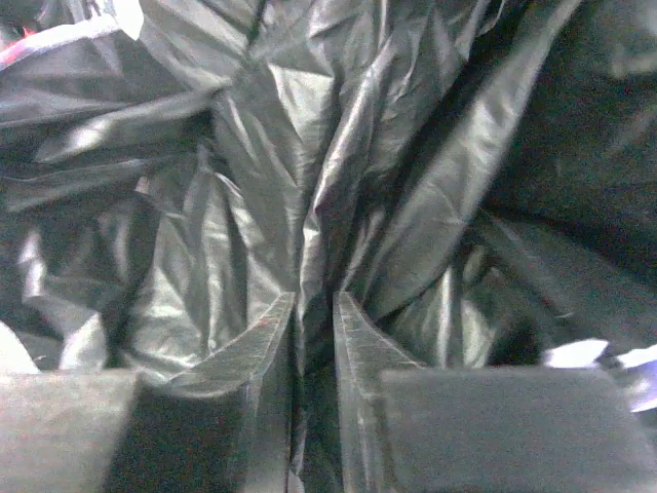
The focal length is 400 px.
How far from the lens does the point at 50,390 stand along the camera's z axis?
0.03m

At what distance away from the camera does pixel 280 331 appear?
0.349 feet

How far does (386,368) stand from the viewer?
8.0cm

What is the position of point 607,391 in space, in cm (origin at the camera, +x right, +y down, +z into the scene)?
(2.3, 1.2, 3.3)

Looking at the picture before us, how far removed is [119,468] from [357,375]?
0.05 metres

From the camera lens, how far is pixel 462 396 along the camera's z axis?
0.03 m

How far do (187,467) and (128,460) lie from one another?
0.02m

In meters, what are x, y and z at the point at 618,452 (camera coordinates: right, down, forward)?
(0.021, 0.015, 0.030)

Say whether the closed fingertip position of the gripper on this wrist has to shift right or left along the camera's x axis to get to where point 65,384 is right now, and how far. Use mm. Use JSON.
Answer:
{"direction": "left", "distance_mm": 17}

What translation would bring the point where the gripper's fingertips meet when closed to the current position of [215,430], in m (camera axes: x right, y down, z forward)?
(-0.009, 0.003, -0.098)

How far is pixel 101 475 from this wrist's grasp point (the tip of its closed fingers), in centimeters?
11.8

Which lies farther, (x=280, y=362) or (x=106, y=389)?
(x=280, y=362)

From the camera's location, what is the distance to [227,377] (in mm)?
76

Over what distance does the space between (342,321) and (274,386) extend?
26 mm

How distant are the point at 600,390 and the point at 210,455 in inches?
1.81

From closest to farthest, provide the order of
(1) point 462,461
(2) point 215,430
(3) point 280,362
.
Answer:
(1) point 462,461 < (2) point 215,430 < (3) point 280,362

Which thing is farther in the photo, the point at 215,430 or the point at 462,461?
the point at 215,430

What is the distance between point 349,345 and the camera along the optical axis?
0.09 m

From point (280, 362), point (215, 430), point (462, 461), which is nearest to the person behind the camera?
point (462, 461)

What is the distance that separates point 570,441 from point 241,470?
0.05 meters

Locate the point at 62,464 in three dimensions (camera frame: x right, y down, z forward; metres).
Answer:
(-0.020, 0.016, 0.030)

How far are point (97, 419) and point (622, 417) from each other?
4.2 cm

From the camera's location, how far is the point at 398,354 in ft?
0.29

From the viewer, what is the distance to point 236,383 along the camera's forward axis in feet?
0.23

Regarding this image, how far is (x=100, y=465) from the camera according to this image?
0.03 m

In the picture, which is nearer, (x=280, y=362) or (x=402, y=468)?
(x=402, y=468)
